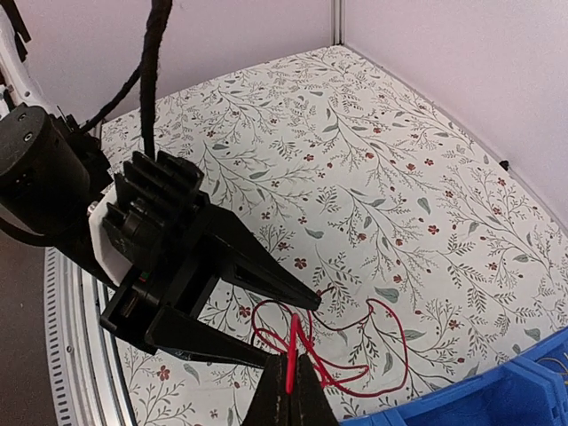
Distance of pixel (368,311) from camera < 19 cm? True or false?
False.
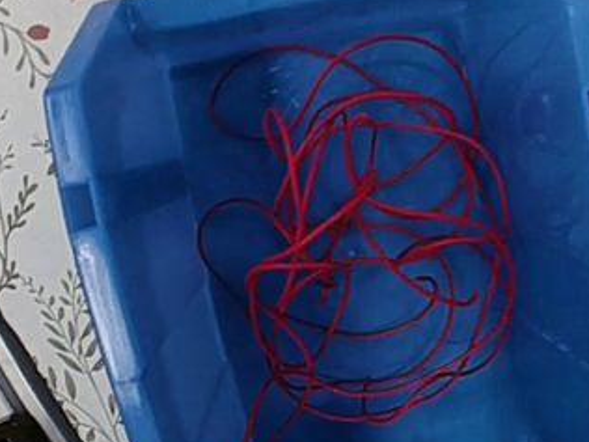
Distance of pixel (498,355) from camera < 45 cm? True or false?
True.
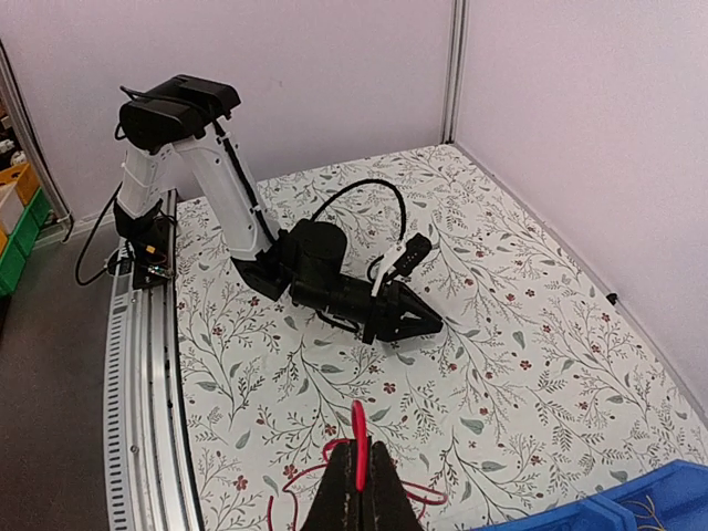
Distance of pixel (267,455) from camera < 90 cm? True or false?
True.
